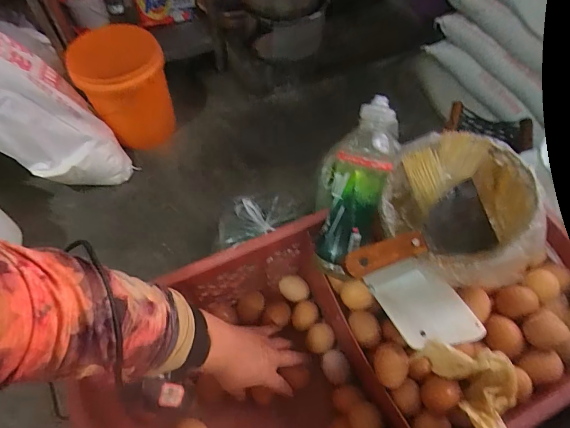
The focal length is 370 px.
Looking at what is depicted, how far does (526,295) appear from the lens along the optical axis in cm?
46.5

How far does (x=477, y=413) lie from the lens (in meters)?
0.391

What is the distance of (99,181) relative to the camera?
4.398 feet

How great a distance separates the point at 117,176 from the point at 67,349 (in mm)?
1178

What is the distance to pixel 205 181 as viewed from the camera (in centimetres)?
151.1

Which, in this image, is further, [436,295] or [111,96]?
[111,96]

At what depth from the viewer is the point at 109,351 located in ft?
1.015

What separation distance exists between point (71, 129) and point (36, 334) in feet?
3.746

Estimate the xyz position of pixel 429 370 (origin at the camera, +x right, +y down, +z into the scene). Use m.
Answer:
(0.173, 0.187, 0.442)

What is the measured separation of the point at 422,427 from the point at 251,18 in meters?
1.514

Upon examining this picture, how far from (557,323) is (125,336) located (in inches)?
18.99

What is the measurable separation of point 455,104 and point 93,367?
4.115ft

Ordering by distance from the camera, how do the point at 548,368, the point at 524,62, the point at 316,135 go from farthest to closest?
1. the point at 316,135
2. the point at 524,62
3. the point at 548,368

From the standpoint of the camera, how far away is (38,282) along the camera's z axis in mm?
253

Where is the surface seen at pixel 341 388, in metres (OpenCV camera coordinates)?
(0.080, 0.249, 0.528)

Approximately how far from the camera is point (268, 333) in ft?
1.716

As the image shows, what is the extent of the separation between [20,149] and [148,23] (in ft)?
2.745

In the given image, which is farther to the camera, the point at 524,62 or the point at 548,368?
the point at 524,62

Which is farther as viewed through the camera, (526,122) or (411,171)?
(526,122)

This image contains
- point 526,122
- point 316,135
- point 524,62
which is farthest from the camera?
point 316,135

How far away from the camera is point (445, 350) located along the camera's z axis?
1.297 ft

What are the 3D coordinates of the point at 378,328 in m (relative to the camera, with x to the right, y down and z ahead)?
(0.123, 0.150, 0.486)

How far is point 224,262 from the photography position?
478 millimetres
